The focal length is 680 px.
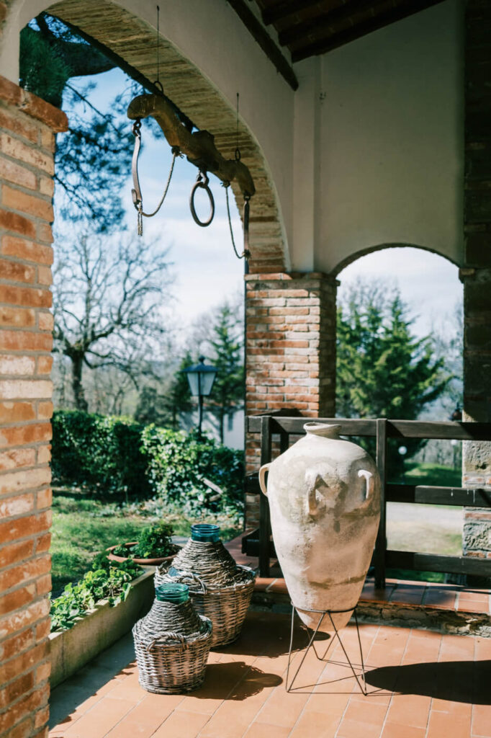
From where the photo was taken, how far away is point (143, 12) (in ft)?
10.6

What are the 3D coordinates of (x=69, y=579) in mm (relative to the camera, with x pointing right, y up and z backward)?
(-1650, -1967, -6371)

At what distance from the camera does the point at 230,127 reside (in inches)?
183

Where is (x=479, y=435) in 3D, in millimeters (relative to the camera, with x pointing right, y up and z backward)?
(1315, -374, -3814)

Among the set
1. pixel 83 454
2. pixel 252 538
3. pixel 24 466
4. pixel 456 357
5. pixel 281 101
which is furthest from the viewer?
pixel 456 357

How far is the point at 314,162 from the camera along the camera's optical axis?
5.66 metres

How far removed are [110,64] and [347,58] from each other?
111 inches

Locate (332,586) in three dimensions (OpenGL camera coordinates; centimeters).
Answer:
(39, -97, -303)

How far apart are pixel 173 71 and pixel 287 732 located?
3.38 m

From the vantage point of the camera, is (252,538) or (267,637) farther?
(252,538)

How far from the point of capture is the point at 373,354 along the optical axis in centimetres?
1798

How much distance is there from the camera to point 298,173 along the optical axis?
5.70 metres

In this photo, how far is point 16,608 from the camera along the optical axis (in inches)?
79.0

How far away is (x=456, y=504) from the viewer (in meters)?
3.77

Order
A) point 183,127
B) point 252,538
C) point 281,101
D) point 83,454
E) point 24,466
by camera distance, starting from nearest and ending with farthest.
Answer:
point 24,466, point 183,127, point 252,538, point 281,101, point 83,454

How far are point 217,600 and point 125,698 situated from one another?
25.4 inches

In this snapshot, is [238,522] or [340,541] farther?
[238,522]

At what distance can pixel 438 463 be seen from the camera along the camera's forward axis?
1827 centimetres

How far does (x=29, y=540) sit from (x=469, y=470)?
149 inches

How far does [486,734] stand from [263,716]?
2.93ft

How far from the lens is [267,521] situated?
4.24 m

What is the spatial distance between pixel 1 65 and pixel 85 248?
12835mm

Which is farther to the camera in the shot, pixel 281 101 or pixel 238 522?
pixel 238 522
